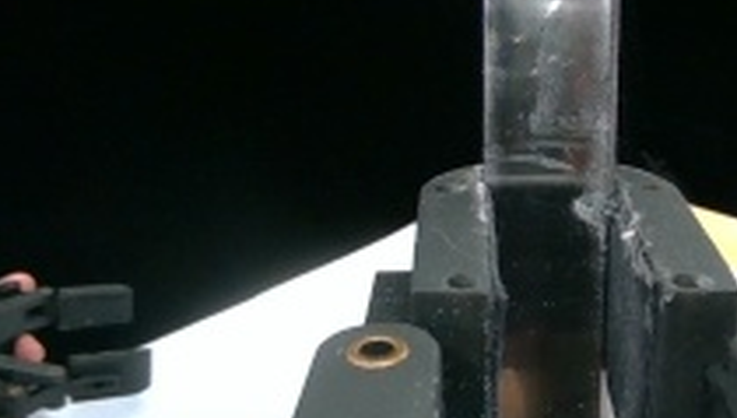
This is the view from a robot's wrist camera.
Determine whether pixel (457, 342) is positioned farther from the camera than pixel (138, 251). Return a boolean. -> False
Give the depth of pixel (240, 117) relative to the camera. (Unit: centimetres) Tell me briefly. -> 117.9 cm or so.
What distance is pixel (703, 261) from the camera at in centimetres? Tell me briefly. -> Roughly 7.5 cm from the viewpoint.
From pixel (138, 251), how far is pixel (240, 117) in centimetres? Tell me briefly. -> Somewhere around 24.1 cm.
